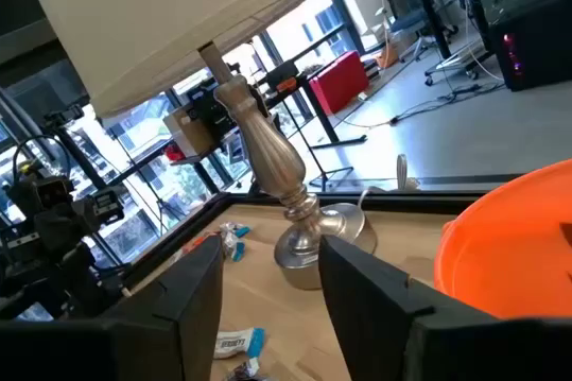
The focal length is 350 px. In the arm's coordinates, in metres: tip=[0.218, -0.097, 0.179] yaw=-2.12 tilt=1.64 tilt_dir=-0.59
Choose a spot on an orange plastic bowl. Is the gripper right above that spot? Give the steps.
Orange plastic bowl: at (506, 254)
Where the gripper would land: below the image
Offset right in the image ≈ 0.100 m
Offset up in the image ≈ 0.082 m
Image right, in the arm's axes = (cos(yaw), sin(yaw)) = (cos(-2.12), sin(-2.12)) = (-0.522, -0.853)
Image up, in the arm's axes = (-sin(yaw), cos(yaw)) = (0.853, -0.522)
Move = offset right × image right + offset up × image up = 0.100 × (-0.522, -0.853) + 0.082 × (0.853, -0.522) = (0.018, -0.128) m
Goal = tip + move = (0.218, -0.097) + (0.018, -0.128) = (0.236, -0.225) m
Length of the move = √(0.018² + (-0.128)²) = 0.129 m
Lined up (within 0.02 m)? 0.129 ≥ 0.02, so no
